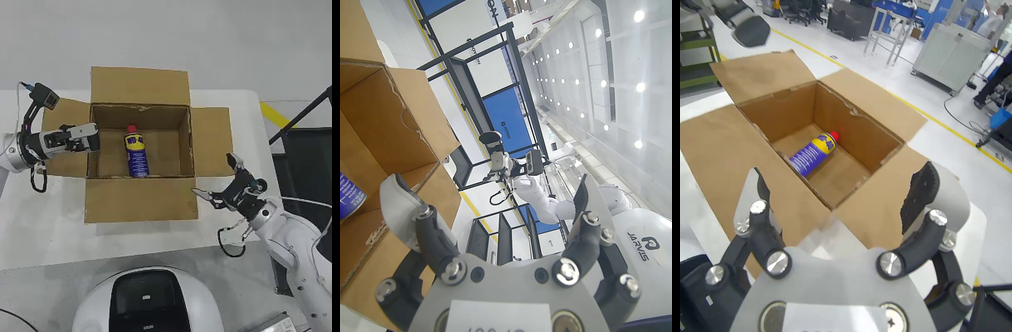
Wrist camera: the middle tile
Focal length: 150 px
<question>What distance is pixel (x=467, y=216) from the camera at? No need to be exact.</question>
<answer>1.9 m</answer>
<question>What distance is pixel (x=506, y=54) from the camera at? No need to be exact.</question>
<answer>2.5 m</answer>
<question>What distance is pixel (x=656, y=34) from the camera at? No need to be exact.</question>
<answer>2.5 m</answer>
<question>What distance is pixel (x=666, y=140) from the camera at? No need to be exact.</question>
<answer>3.2 m</answer>
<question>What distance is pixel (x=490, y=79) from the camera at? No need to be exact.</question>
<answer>2.7 m</answer>
